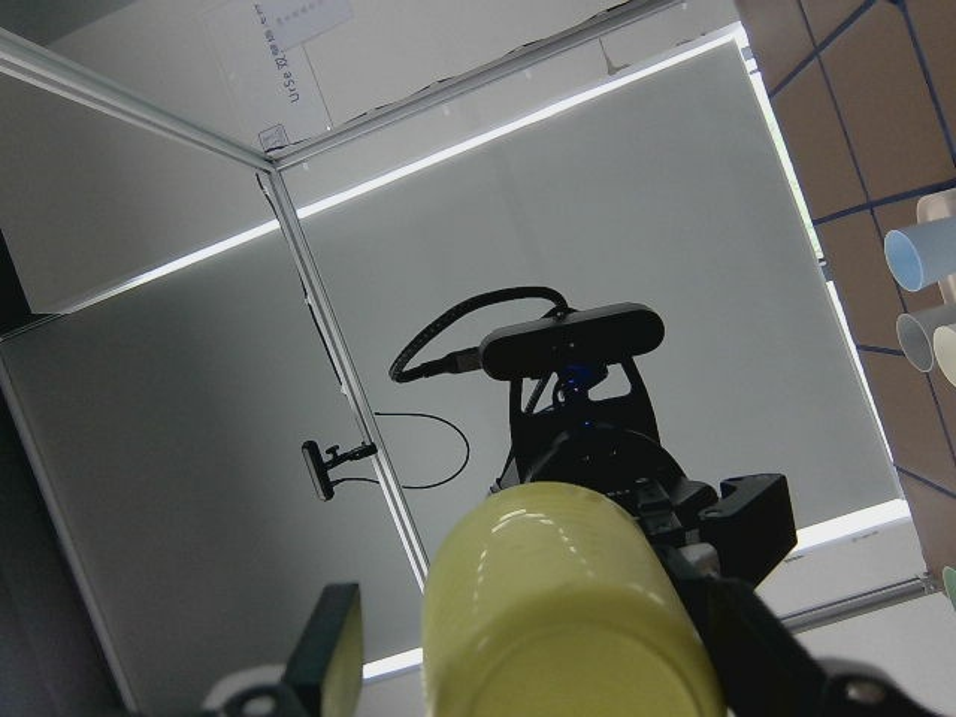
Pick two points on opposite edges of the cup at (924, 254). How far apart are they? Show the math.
Physical span ≈ 7.0 cm
Edge pixels: (917, 224), (931, 283)
Span in pixels = √((931 - 917)² + (283 - 224)²) = 61 px
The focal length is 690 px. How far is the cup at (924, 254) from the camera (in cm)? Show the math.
Depth = focal length · physical span / span in pixels = 690 · 7.0 / 61 = 79.2 cm
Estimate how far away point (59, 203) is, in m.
2.713
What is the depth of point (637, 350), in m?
0.336
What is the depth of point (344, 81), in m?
2.514
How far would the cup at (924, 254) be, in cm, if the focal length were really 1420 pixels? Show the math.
Depth = focal length · physical span / span in pixels = 1420 · 7.0 / 61 = 163.0 cm
